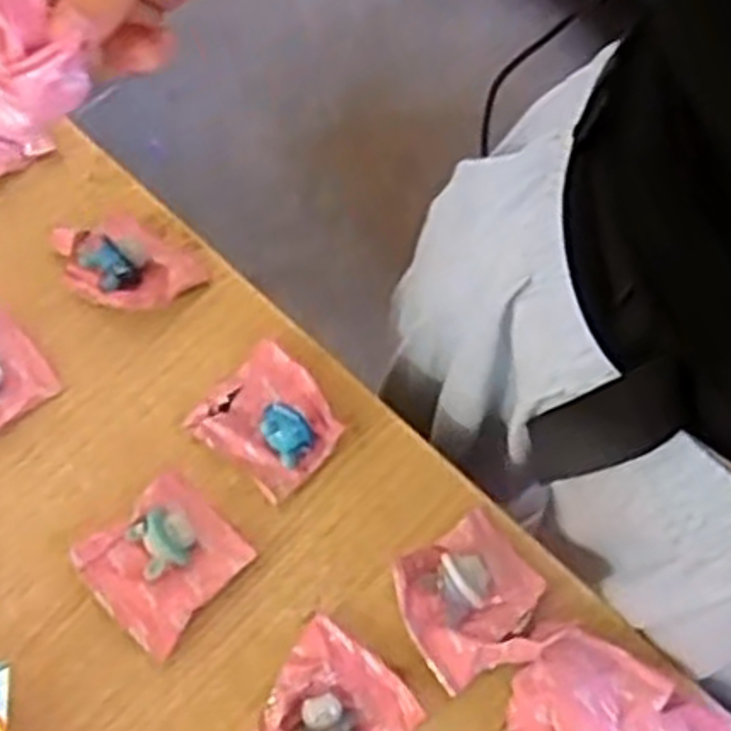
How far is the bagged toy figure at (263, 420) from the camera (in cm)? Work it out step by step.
Opposite edges: (223, 381), (316, 471)
Physical span ≈ 7.4 cm
Apparent span = √((316 - 223)² + (471 - 381)²) = 129 px
Focal length ≈ 1030 px
Depth = focal length × physical span / apparent span = 1030 × 7.4 / 129 = 59.1 cm
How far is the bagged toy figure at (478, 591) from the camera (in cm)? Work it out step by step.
Opposite edges: (440, 537), (523, 662)
Physical span ≈ 8.1 cm
Apparent span = √((523 - 440)² + (662 - 537)²) = 150 px
Depth = focal length × physical span / apparent span = 1030 × 8.1 / 150 = 55.6 cm
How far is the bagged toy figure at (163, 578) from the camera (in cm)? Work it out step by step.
Opposite edges: (211, 506), (107, 615)
Physical span ≈ 8.2 cm
Apparent span = √((211 - 107)² + (615 - 506)²) = 151 px
Depth = focal length × physical span / apparent span = 1030 × 8.2 / 151 = 55.9 cm
